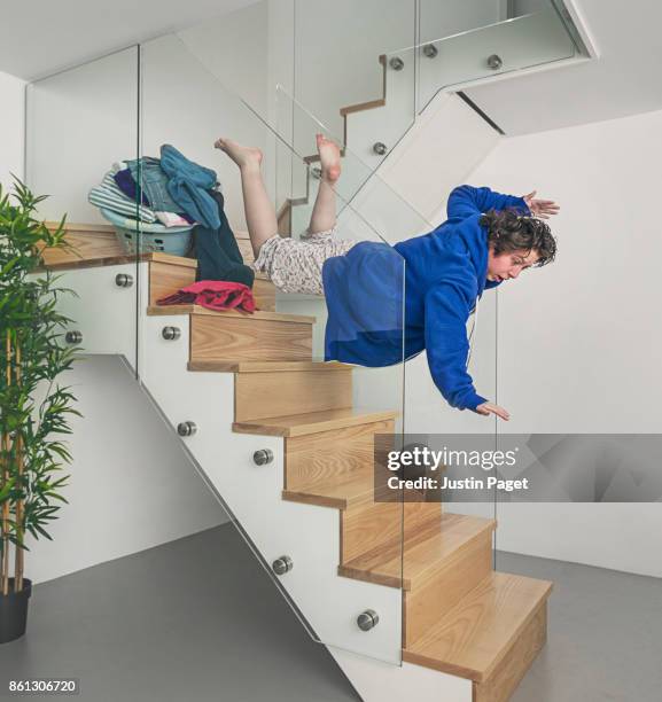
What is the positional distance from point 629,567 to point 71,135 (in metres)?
3.12

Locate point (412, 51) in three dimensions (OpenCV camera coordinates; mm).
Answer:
(368, -1357, 2992)

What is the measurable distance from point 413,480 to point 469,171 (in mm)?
1993

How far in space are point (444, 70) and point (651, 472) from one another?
210 centimetres

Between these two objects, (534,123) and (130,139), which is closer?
(130,139)

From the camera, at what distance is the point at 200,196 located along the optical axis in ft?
8.08

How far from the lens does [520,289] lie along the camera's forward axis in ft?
11.3

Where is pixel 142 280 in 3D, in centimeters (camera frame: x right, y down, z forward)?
(-66, -25, 230)

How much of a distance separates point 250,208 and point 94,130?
72 cm

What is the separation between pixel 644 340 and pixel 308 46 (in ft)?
7.12

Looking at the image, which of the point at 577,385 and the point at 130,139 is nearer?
the point at 130,139

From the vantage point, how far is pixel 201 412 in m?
2.14

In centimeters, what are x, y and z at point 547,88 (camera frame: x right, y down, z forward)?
(96, -116, 292)

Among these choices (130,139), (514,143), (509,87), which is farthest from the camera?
(514,143)

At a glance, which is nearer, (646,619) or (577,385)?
(646,619)

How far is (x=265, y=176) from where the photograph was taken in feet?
7.61

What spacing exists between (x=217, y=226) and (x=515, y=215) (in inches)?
42.6

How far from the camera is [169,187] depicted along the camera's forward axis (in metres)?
2.45

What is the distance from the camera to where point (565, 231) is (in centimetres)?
333

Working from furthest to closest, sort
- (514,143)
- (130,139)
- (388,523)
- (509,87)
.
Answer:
(514,143), (509,87), (130,139), (388,523)

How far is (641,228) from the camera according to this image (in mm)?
3146

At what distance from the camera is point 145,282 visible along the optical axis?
90.6 inches

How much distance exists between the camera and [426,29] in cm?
305
